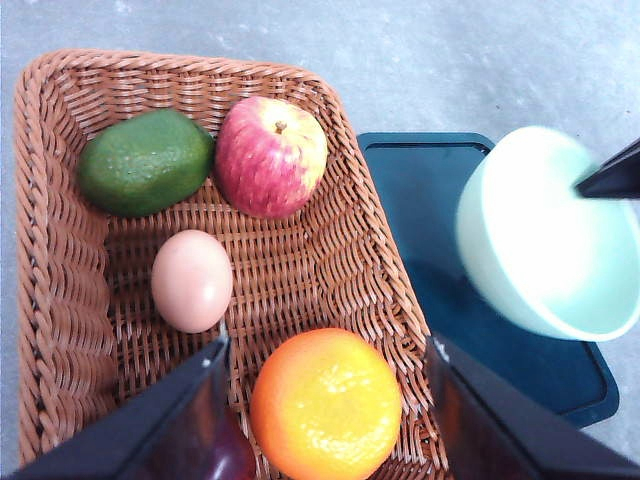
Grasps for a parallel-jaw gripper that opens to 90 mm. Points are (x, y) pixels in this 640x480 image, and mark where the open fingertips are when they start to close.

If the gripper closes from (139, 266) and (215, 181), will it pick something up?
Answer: No

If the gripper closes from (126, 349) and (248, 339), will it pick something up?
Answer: No

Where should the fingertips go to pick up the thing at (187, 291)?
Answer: [[129, 292], [244, 289]]

